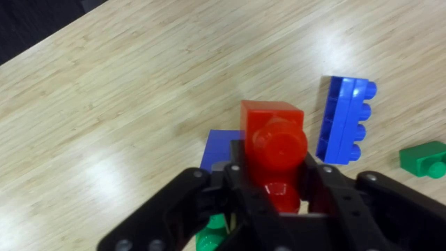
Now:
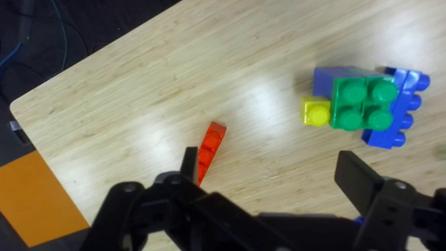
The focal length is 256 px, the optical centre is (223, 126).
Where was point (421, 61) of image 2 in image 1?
[365, 67]
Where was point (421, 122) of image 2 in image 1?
[372, 131]
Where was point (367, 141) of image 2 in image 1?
[323, 158]
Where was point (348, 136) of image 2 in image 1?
hidden
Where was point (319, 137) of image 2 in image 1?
hidden
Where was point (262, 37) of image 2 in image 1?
[195, 51]
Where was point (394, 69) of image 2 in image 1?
[341, 78]
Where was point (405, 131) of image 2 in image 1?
[358, 143]
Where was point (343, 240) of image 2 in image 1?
on the gripper
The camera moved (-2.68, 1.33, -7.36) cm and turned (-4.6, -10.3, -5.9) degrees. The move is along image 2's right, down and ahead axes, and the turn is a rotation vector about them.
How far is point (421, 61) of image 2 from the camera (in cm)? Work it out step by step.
Match in image 1: (365, 67)
Lens distortion: small
Without the rotation = (365, 67) rotated by (4.6, 10.3, 5.9) degrees = (444, 55)
Parallax in x = 444 - 421 = 23 px
Pixels from centre = 444 - 223 = 221 px
Depth = (focal length · move right - pixels from centre · move ahead) / parallax = (256 · (-2.68) - 221 · (-7.36)) / 23 = (-686.08 - (-1626.56)) / 23 = 940.48 / 23 = 40.9 cm
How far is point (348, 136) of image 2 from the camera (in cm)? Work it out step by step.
Match in image 1: hidden, so can't triangulate
Depth by eye ≈ 46.0 cm
